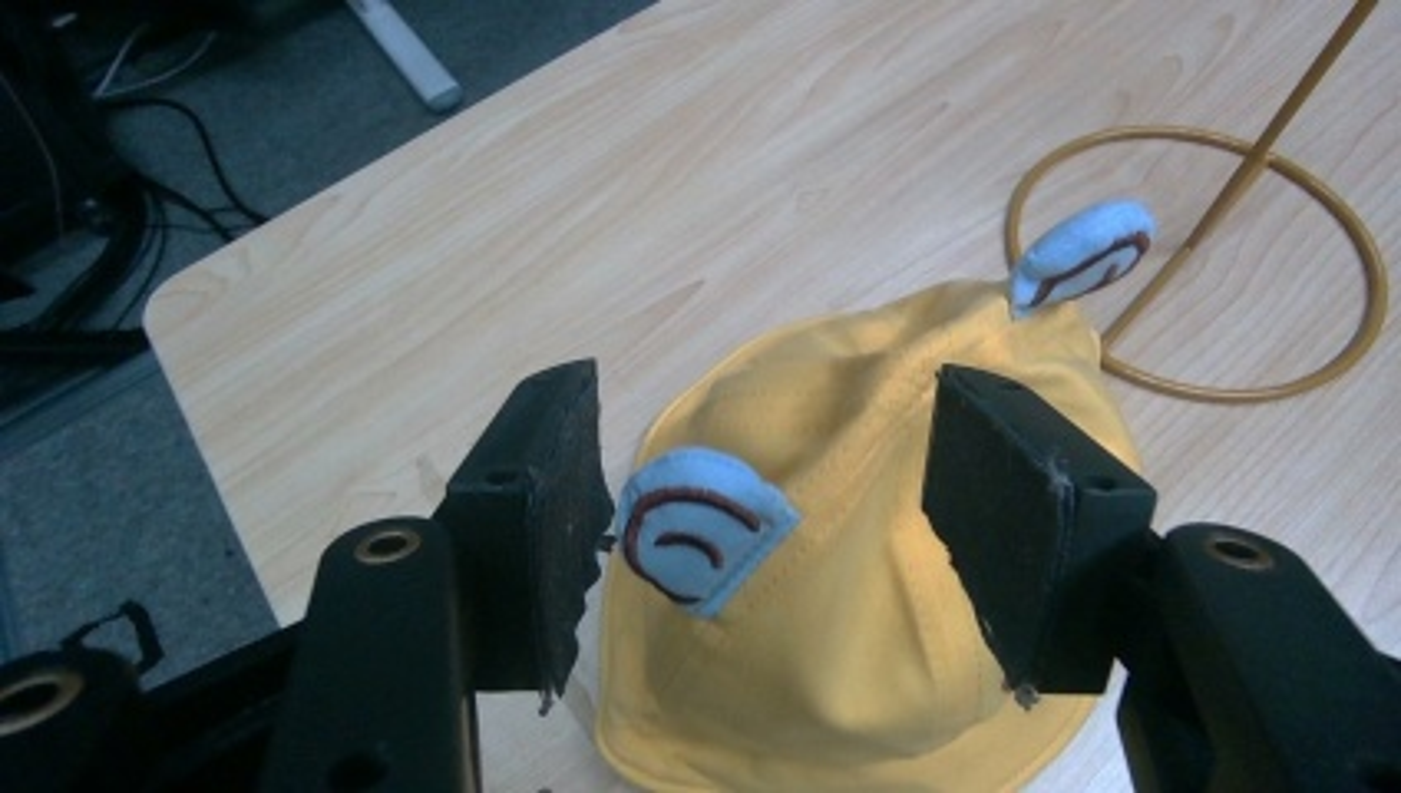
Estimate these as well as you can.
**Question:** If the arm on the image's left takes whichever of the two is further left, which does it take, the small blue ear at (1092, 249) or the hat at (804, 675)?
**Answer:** The hat

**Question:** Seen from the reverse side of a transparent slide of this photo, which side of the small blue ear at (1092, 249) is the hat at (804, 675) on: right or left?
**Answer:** Right

